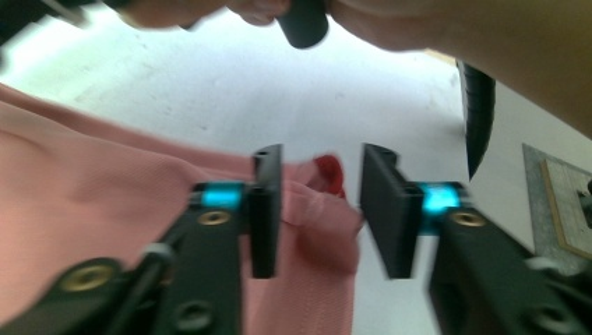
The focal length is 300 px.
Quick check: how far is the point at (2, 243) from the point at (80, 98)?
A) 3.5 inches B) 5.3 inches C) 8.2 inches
A) 3.5 inches
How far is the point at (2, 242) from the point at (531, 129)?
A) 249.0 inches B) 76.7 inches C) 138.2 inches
B) 76.7 inches
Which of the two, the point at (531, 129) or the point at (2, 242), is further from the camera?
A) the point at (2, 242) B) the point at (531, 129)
B) the point at (531, 129)
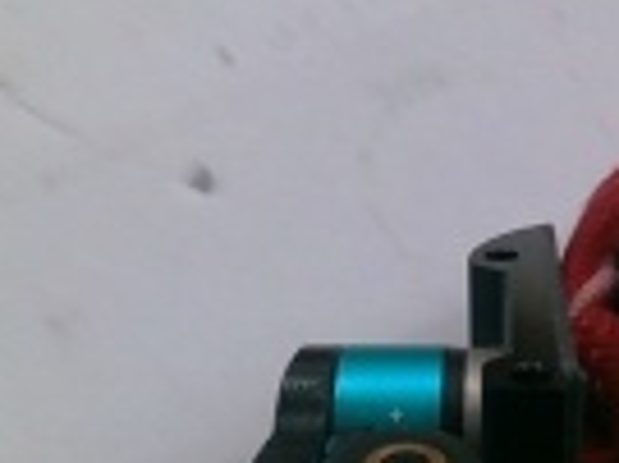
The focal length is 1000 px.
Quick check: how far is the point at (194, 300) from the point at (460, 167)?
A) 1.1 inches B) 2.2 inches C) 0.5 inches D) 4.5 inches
B) 2.2 inches
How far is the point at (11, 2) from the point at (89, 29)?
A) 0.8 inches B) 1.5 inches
A) 0.8 inches
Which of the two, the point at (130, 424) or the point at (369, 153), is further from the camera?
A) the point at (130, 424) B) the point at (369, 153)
B) the point at (369, 153)
